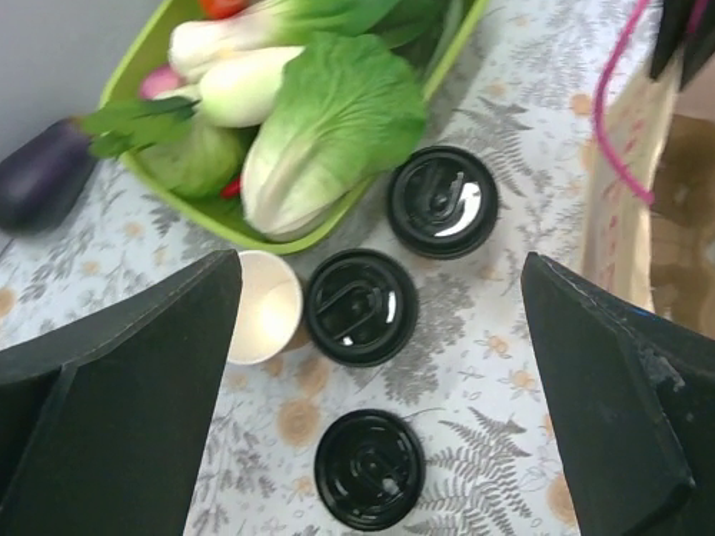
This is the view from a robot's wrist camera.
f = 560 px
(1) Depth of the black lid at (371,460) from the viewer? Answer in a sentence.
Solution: The black lid at (371,460) sits about 18.1 inches away.
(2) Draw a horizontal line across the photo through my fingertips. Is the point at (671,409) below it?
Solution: Yes.
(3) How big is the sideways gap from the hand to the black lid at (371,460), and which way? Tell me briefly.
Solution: 0.5 inches to the left, more or less.
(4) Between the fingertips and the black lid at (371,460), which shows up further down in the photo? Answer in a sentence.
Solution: The black lid at (371,460) is further down in the photo.
